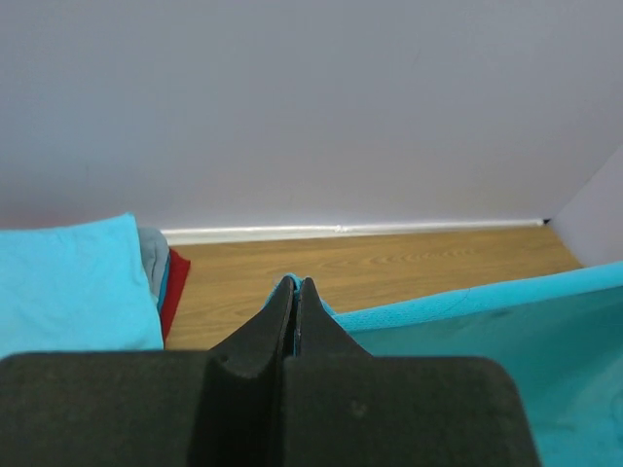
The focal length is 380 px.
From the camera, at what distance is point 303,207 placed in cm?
68.8

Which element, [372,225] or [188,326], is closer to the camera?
[188,326]

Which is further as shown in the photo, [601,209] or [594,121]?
[601,209]

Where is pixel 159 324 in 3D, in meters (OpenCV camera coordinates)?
(-0.183, 0.102, 0.448)

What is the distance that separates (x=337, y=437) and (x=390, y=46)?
55.0 centimetres

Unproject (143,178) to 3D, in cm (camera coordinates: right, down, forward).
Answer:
(-25.3, -8.9, 56.3)

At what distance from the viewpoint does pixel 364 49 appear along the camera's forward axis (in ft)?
1.62

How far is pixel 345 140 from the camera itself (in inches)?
23.55

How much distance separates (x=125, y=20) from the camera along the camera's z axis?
1.326ft

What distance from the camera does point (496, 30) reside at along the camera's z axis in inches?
20.33

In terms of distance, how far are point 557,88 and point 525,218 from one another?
360 mm

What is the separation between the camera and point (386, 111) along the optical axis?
0.58m

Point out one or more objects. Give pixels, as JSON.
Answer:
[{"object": "cloth", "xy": [487, 322]}]

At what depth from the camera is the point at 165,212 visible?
24.43 inches

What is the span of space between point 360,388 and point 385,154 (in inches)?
25.14

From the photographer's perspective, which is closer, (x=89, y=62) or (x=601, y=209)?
(x=89, y=62)

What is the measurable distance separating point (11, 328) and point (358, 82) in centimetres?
50.9

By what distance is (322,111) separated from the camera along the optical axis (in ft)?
1.80
